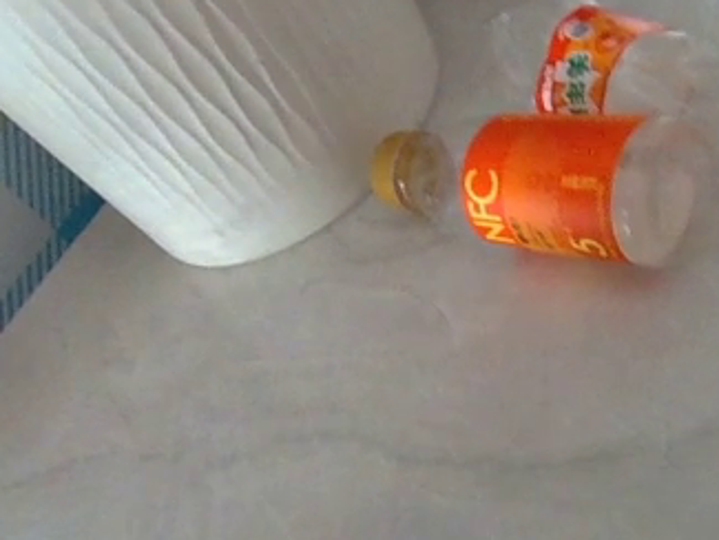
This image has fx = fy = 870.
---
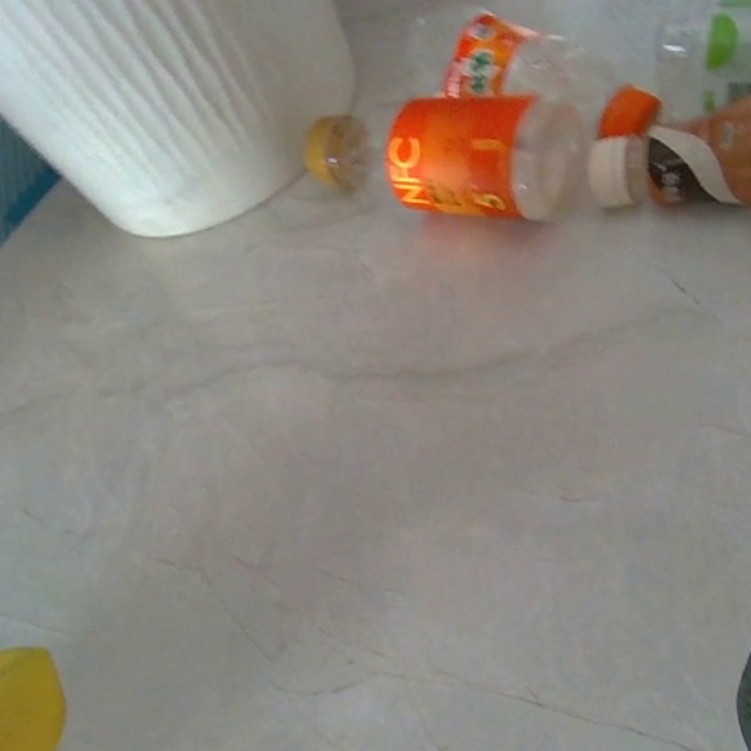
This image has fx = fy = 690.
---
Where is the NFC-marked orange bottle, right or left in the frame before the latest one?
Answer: Right
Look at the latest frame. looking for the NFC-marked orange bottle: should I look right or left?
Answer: Right
